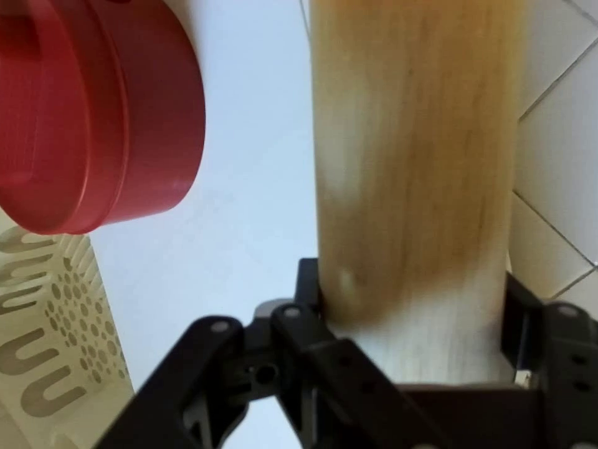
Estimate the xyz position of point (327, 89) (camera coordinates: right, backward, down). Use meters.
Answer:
(0.007, -0.113, -0.033)

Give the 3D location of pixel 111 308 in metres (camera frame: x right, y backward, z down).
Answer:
(-0.128, -0.319, 0.058)

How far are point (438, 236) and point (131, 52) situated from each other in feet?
0.52

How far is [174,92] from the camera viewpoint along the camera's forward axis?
0.701 feet

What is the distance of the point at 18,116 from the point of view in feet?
0.66

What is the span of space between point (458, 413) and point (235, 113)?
0.541ft

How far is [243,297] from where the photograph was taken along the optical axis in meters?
0.24

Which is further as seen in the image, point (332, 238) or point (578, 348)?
point (332, 238)

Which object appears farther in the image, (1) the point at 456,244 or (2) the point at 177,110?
(2) the point at 177,110

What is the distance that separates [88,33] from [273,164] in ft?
0.29

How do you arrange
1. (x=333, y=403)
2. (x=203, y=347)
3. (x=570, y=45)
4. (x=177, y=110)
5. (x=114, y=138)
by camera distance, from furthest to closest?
(x=570, y=45) → (x=177, y=110) → (x=114, y=138) → (x=203, y=347) → (x=333, y=403)

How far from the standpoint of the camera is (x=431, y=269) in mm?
118

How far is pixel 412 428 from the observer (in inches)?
2.90

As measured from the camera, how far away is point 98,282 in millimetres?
655

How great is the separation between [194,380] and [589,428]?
0.240ft

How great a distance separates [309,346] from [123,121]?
0.452ft

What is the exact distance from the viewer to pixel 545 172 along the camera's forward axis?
0.32m

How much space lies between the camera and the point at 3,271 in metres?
0.68

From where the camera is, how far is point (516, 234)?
341mm

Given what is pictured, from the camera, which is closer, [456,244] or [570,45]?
[456,244]

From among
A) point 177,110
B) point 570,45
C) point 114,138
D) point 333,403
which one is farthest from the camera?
point 570,45

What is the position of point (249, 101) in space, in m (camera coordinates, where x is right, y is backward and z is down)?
(-0.022, -0.206, -0.055)

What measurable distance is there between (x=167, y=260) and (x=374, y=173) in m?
0.19
